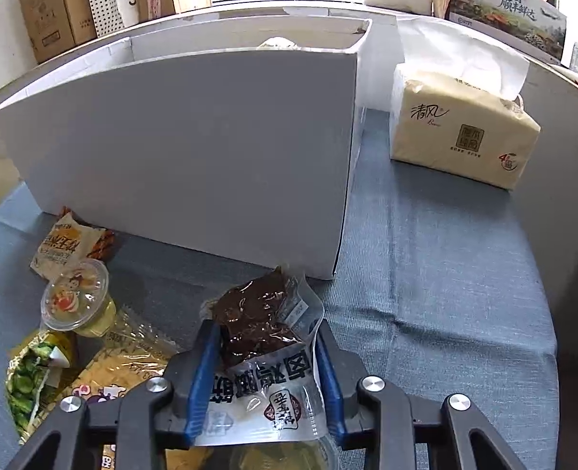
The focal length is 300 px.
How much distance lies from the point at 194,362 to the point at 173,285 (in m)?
0.087

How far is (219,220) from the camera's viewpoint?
0.500 ft

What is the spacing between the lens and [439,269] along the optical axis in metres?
0.169

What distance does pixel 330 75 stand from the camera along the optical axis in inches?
3.39

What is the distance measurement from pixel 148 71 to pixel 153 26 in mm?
354

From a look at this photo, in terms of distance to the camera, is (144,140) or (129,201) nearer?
(144,140)

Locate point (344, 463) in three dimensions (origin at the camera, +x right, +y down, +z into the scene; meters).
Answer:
(0.027, 0.097, 0.098)

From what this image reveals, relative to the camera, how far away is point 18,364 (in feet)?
0.290

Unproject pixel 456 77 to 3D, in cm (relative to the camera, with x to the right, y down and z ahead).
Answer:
(15.4, -14.3, 20.9)

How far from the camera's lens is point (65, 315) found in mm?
114

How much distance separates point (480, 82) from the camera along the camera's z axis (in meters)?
0.201

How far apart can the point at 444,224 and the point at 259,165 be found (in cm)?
15.0

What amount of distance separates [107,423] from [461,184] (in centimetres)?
28.7

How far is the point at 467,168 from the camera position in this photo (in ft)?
0.757

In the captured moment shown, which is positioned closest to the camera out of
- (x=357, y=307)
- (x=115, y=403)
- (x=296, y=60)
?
(x=115, y=403)

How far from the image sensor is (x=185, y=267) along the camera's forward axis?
173 millimetres

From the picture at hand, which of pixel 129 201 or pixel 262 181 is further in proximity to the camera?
pixel 129 201

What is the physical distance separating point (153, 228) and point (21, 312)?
0.412 ft

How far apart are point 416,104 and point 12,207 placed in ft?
1.426

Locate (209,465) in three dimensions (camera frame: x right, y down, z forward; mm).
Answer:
(-32, 100, 96)

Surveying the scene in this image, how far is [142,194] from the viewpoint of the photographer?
0.507 ft

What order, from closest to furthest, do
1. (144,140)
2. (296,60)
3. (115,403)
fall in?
(115,403) < (296,60) < (144,140)

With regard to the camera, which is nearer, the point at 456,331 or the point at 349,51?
the point at 349,51
